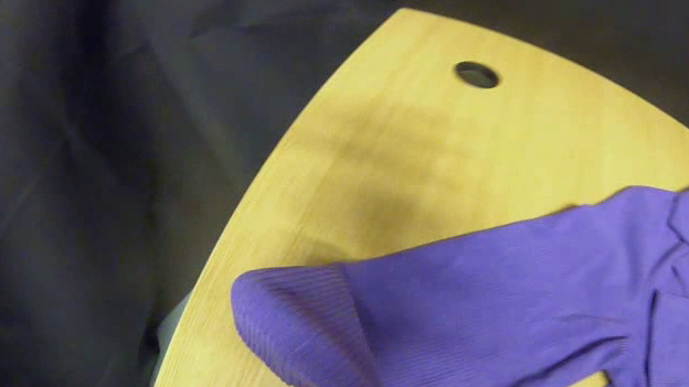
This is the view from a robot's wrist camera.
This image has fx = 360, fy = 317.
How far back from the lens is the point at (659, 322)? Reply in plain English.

I'd say 22.8 centimeters.

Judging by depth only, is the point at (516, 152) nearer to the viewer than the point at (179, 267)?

Yes

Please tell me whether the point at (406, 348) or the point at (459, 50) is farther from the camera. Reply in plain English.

The farther one is the point at (459, 50).

